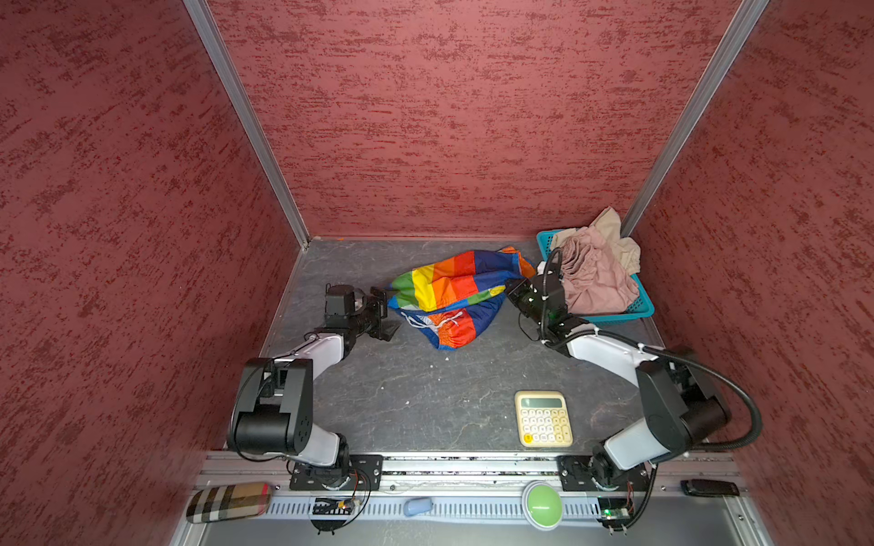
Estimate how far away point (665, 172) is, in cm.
103.8
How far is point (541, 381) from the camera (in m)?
0.903
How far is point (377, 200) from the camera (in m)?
1.148
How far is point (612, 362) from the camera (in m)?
0.567
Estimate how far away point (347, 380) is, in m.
0.896
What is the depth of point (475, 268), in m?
1.075
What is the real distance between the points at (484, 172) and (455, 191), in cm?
11.9
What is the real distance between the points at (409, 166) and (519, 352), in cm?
65.9
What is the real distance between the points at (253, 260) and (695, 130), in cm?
130.7
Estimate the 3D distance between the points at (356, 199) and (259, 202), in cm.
29.6
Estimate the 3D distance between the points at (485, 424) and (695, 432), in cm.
47.9
